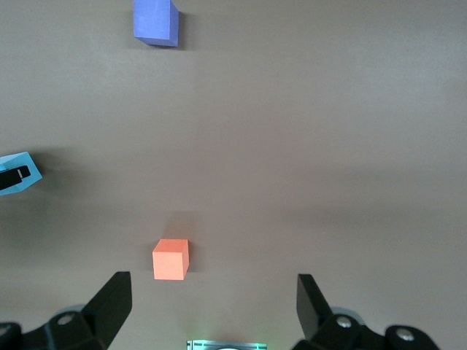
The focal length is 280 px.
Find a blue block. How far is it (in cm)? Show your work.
Location: (155, 16)
Endpoints: (133, 23), (178, 23)
Size in the image = 178 - 133 = 45 px
Real size: about 7.4 cm
Distance from the camera = focal length * real size / size in the image = 280 * 7.4 / 45 = 46.0 cm
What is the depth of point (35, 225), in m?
0.618
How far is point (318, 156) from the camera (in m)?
0.564
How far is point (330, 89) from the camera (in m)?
0.532
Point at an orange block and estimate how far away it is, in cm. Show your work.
Location: (171, 262)
Endpoints: (170, 239), (170, 279)
Size in the image = 279 - 239 = 40 px
Real size: about 8.2 cm
Distance from the camera = focal length * real size / size in the image = 280 * 8.2 / 40 = 57.4 cm
